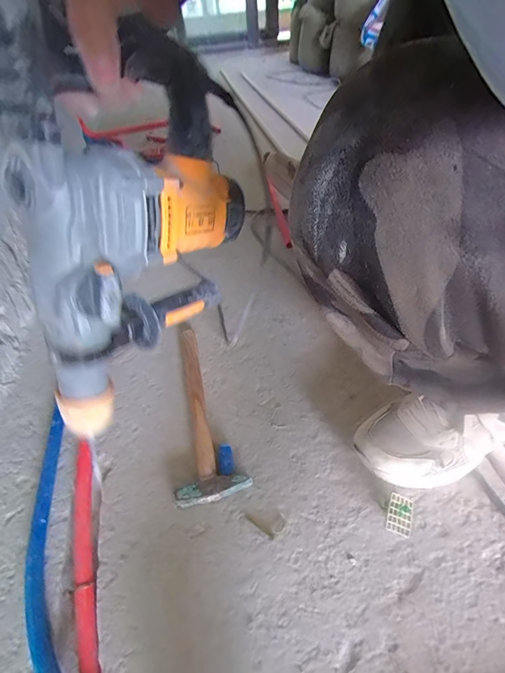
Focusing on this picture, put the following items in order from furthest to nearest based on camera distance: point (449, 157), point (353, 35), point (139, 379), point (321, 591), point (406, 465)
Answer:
point (353, 35)
point (139, 379)
point (406, 465)
point (321, 591)
point (449, 157)

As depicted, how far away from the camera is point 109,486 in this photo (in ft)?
1.544

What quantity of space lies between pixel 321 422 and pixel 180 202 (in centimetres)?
36.9

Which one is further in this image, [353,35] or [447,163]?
[353,35]

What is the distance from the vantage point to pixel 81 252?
26.7 centimetres

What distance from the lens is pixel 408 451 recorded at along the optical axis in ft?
1.413

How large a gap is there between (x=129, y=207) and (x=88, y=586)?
0.419 m

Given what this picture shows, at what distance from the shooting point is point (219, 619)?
14.40 inches

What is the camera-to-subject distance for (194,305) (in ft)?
1.429

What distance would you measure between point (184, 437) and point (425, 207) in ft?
1.522

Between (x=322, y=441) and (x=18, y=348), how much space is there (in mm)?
585

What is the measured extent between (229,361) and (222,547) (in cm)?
29.3

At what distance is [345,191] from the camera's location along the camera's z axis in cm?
14.8

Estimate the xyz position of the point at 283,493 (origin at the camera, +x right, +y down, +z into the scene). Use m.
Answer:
(0.042, 0.209, 0.451)

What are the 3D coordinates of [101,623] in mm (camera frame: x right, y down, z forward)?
(-165, 314, 371)

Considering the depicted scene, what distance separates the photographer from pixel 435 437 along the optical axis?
431 mm

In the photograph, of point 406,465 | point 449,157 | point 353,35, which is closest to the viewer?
point 449,157

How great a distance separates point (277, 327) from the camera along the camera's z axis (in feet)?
2.184

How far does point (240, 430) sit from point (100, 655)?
0.943ft

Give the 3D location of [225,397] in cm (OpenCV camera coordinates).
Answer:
(-4.5, 10.2, 56.3)

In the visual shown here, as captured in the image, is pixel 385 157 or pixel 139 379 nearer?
pixel 385 157

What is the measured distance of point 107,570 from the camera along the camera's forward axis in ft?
1.325

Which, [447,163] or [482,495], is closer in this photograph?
[447,163]
